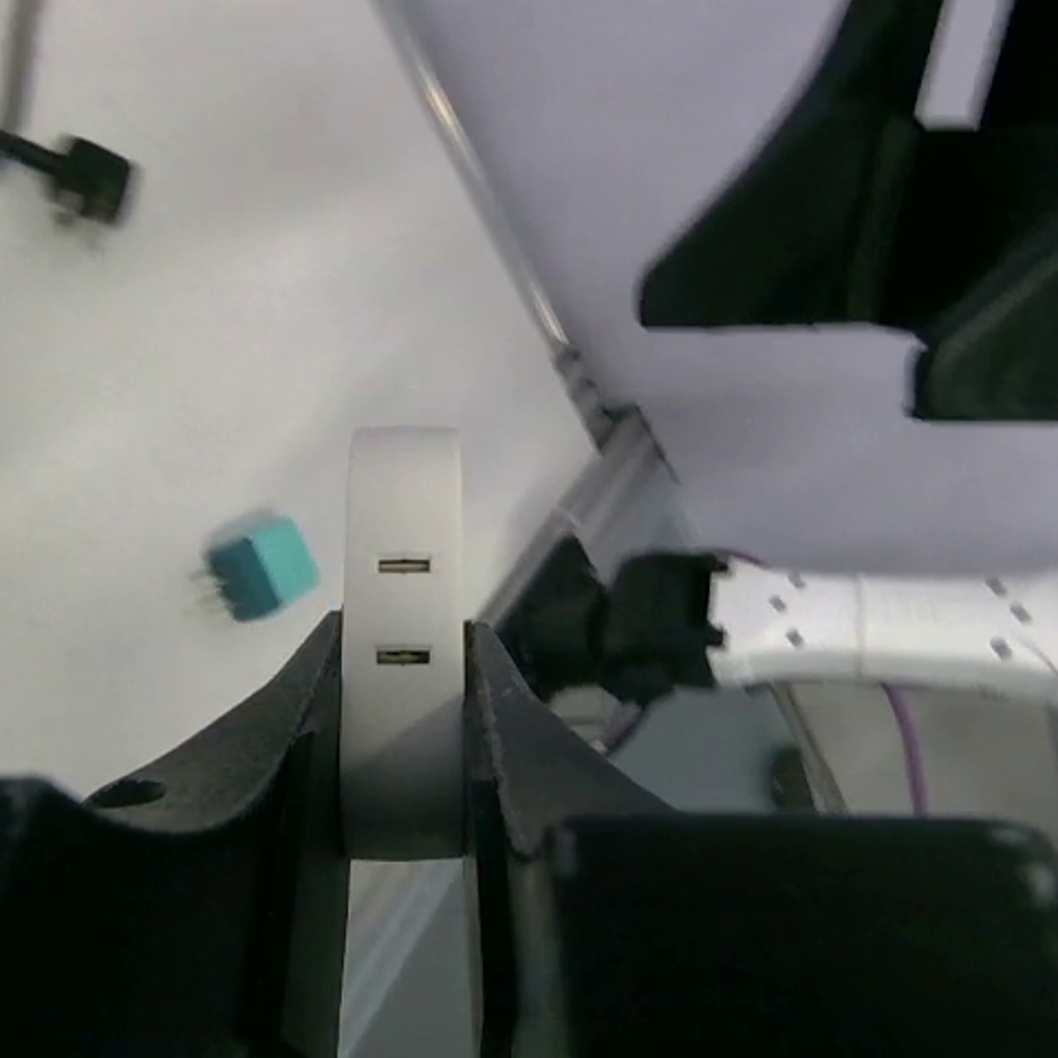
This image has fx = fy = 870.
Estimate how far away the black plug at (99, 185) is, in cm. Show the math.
Physical size ~ 3.4 cm
Edges: (50, 175), (128, 191)
Size in the image = sqrt((128 - 50)**2 + (191 - 175)**2) = 80 px
Distance = focal length * physical size / size in the image = 870 * 3.4 / 80 = 37.0 cm
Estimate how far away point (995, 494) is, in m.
0.69
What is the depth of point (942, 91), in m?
0.55
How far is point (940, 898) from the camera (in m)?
0.03
